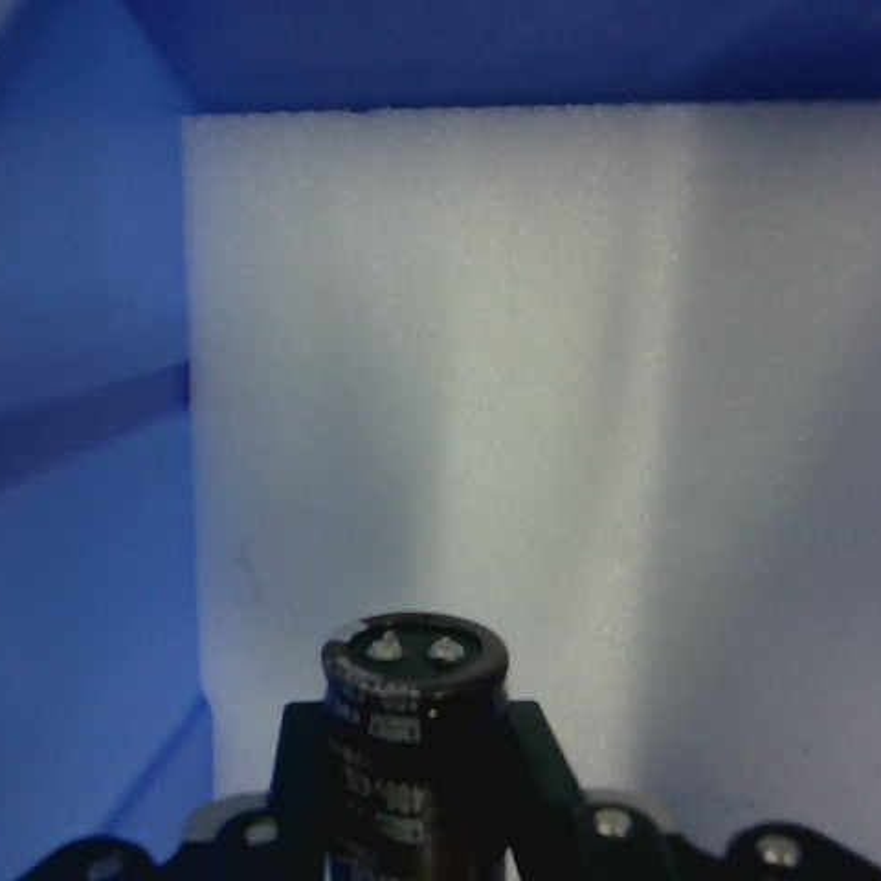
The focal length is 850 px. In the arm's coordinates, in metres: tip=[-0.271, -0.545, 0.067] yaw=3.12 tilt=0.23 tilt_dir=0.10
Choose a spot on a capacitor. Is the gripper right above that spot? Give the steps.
Capacitor: at (413, 678)
Spot straight below the gripper: (411, 754)
Offset right in the image ≈ 0.004 m
Offset up in the image ≈ 0.023 m
Image right, in the arm's axes = (cos(yaw), sin(yaw)) = (cos(3.12), sin(3.12)) = (-1.000, 0.022)
Image up, in the arm's axes = (-sin(yaw), cos(yaw)) = (-0.022, -1.000)
Move = offset right × image right + offset up × image up = 0.004 × (-1.000, 0.022) + 0.023 × (-0.022, -1.000) = (-0.005, -0.023) m
New position = tip + move = (-0.271, -0.545) + (-0.005, -0.023) = (-0.276, -0.568) m
Length of the move = √((-0.005)² + (-0.023)²) = 0.024 m
Lined up (within 0.02 m)? 0.024 ≥ 0.02, so no
